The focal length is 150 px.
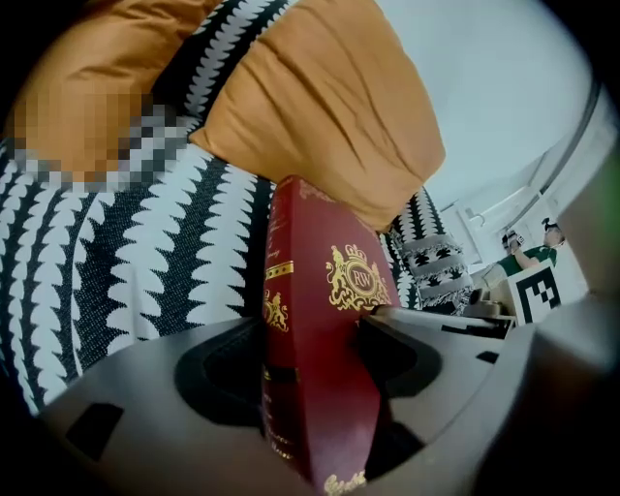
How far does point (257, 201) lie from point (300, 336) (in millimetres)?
161

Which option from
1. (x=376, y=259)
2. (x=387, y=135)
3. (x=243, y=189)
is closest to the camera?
(x=376, y=259)

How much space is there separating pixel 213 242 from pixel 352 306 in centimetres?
13.6

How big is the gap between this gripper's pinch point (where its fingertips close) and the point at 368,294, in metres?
0.047

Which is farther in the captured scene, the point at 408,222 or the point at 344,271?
the point at 408,222

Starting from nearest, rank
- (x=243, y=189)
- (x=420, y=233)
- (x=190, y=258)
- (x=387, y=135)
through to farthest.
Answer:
(x=190, y=258) → (x=243, y=189) → (x=387, y=135) → (x=420, y=233)

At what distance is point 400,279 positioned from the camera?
1.057 feet

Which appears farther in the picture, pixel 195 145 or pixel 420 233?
pixel 420 233

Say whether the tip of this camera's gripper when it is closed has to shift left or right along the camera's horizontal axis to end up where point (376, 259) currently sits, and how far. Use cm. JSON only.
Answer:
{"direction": "right", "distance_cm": 5.9}

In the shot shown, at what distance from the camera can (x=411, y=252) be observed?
15.71 inches

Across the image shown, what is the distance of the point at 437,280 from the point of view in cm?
33.2

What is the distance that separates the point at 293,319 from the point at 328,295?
0.046 m

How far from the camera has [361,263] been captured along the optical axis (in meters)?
0.126

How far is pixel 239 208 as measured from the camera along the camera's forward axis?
157 millimetres

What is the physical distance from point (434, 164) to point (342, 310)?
0.480 m

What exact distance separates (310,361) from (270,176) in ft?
0.727

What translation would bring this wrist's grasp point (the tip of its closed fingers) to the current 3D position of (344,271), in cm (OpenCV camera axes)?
(1.8, -3.4, 0.0)

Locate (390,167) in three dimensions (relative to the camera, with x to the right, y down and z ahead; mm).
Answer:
(160, -159, 251)

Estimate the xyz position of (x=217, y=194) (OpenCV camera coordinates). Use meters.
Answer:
(-0.105, -0.059, 0.145)

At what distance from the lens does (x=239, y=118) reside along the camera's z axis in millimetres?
139

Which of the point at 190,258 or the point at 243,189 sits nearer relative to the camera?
the point at 190,258

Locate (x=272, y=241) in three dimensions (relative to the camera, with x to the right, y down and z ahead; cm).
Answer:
(-2.6, -0.3, 10.0)

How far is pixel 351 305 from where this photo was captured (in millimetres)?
111

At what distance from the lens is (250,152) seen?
0.171 metres

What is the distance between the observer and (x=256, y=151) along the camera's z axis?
0.172 m

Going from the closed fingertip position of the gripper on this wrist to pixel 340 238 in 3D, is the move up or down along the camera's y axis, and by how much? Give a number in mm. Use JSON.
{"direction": "up", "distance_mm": 60}

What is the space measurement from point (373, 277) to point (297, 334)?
89mm
